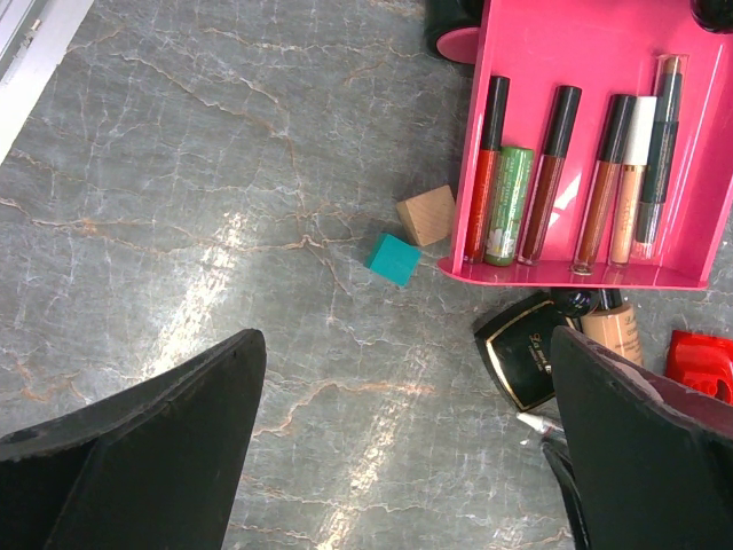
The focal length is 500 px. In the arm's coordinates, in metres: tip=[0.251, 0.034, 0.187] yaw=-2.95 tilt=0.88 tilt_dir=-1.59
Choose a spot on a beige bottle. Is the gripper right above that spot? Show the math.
Beige bottle: at (608, 323)
Going straight down, the gripper lands at: (343, 298)
Error right in the picture ≈ 0.173 m
Error up in the picture ≈ -0.020 m
Picture right, in the arm's axes = (cos(yaw), sin(yaw)) = (cos(-2.95), sin(-2.95)) = (-0.982, -0.190)
Picture up, in the arm's axes = (-sin(yaw), cos(yaw)) = (0.190, -0.982)
Move = error right × picture right + error up × picture up = 0.173 × (-0.982, -0.190) + (-0.020) × (0.190, -0.982) = (-0.174, -0.013) m
Goal = tip + move = (0.251, 0.034) + (-0.174, -0.013) = (0.077, 0.021) m
Distance to move = √((-0.174)² + (-0.013)²) = 0.174 m
Lined up (within 0.02 m)? 0.174 ≥ 0.02, so no
